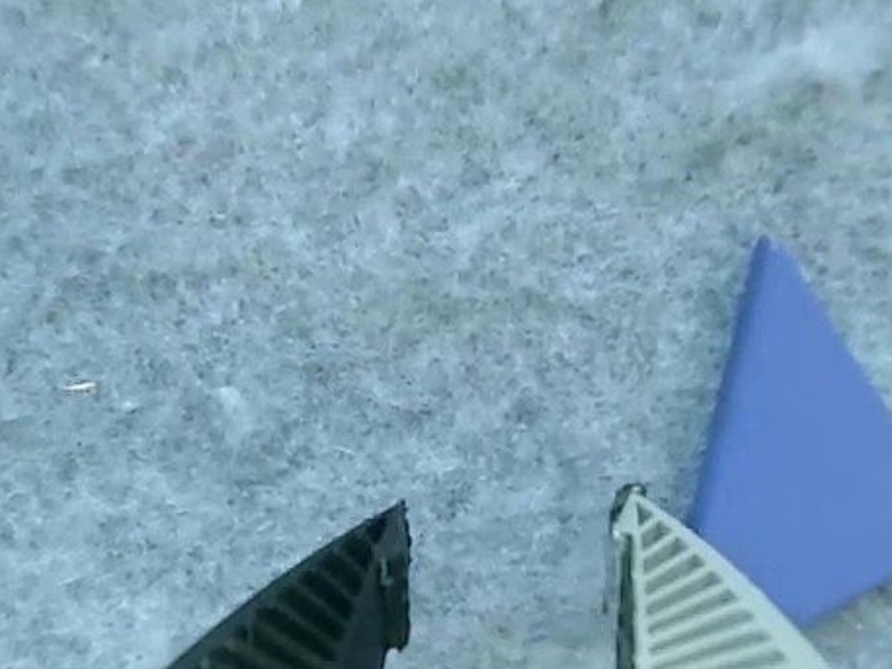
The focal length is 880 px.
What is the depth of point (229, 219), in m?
0.131
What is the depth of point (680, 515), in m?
0.129
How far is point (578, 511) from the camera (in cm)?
13.1
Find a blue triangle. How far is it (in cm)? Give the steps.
Location: (818, 500)
Edge pixels: (695, 498), (871, 385)
Span in pixels = √((871 - 695)² + (498 - 385)²) = 209 px
Physical span ≈ 2.6 cm
Depth = focal length · physical span / span in pixels = 880 · 2.6 / 209 = 10.9 cm
